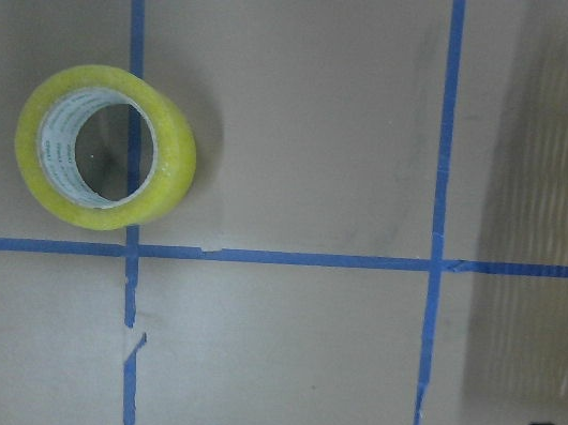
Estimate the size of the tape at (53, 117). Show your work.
True size ≈ 11.0 cm
Opposite edges: (57, 215), (149, 86)
Apparent size = √((149 - 57)² + (215 - 86)²) = 158 px
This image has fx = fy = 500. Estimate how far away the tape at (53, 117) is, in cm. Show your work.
Depth = focal length × true size / apparent size = 500 × 11.0 / 158 = 34.8 cm
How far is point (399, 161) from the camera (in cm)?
39.3
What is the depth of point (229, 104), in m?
0.38
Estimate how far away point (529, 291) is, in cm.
41.0
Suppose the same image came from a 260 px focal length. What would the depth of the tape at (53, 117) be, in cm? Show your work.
Depth = focal length × true size / apparent size = 260 × 11.0 / 158 = 18.1 cm
